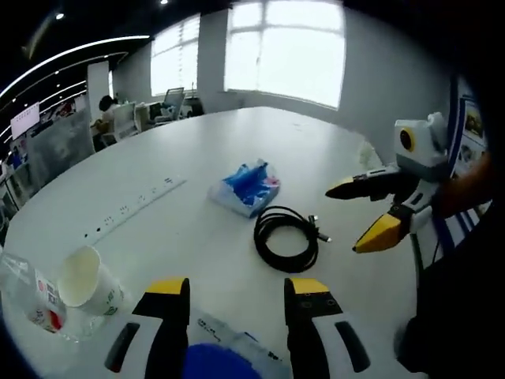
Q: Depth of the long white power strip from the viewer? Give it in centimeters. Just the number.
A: 29.5
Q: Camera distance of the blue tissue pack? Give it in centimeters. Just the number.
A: 31.4
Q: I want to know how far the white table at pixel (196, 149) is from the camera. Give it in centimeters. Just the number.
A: 49.4
